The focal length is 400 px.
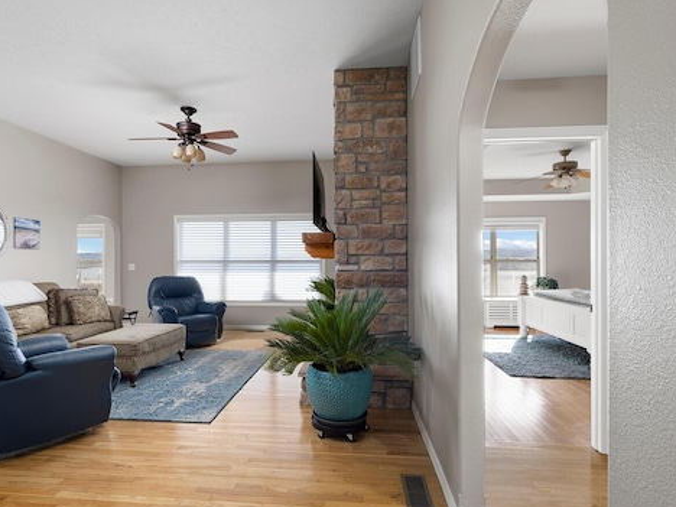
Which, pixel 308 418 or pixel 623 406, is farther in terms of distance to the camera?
pixel 308 418

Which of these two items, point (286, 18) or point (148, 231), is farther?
point (148, 231)

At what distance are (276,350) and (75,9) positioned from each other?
2548 millimetres

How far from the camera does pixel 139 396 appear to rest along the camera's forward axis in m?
3.25

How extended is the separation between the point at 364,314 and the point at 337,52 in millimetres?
2015

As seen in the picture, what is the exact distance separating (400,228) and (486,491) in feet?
6.01

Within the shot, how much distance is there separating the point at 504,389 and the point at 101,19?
426cm

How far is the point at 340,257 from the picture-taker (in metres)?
3.19

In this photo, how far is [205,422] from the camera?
275 cm

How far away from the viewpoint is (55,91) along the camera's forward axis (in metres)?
3.66

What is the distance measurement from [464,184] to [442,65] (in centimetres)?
72

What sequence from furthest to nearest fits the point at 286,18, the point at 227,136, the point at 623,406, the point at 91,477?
the point at 227,136 > the point at 286,18 > the point at 91,477 > the point at 623,406

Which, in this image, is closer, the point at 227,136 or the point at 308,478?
the point at 308,478

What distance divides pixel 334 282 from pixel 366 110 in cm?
146

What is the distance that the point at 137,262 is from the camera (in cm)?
649

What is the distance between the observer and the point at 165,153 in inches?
230

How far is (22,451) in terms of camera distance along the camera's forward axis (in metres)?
2.31

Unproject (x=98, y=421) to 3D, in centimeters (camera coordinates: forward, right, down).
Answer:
(256, -161, 112)

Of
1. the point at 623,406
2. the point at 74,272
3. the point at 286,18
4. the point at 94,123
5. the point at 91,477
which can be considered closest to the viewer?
the point at 623,406

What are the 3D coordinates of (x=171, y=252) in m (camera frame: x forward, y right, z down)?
(6.51, -2.82, -0.02)

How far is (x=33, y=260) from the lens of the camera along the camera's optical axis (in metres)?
4.77

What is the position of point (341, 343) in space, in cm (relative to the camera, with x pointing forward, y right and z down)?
(247, 2, 56)

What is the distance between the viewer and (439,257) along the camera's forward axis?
2073 mm
